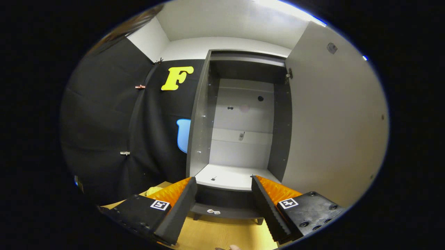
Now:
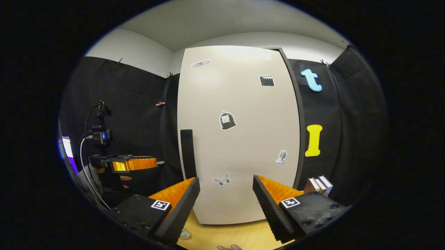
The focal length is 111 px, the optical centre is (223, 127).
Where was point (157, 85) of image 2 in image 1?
[144, 67]
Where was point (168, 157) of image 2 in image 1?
[134, 148]
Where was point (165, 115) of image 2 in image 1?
[141, 100]
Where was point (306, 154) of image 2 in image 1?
hidden
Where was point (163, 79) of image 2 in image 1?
[151, 63]
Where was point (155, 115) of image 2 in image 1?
[131, 97]
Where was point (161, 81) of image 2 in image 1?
[149, 64]
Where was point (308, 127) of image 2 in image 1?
hidden
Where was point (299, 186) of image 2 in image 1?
hidden
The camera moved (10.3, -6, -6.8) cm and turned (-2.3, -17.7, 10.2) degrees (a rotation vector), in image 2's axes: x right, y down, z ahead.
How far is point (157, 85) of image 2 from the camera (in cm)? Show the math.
Match in image 1: (144, 67)
Lens distortion: too large to triangulate
Estimated depth: about 110.2 cm
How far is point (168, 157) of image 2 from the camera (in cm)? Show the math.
Match in image 1: (134, 148)
Lens distortion: too large to triangulate
Estimated depth: about 112.8 cm
